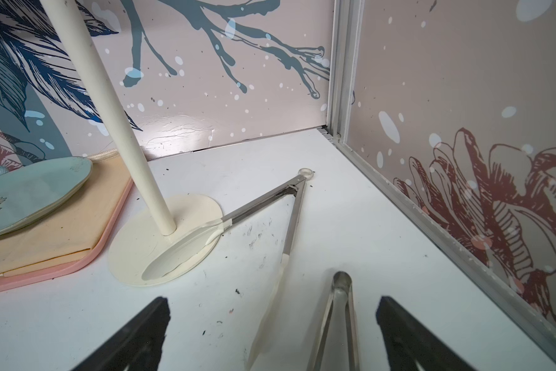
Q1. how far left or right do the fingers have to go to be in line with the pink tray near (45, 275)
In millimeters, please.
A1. 252 left

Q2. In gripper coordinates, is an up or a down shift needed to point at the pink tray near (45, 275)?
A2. down

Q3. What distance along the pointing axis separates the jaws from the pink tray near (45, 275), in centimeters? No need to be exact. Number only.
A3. 10

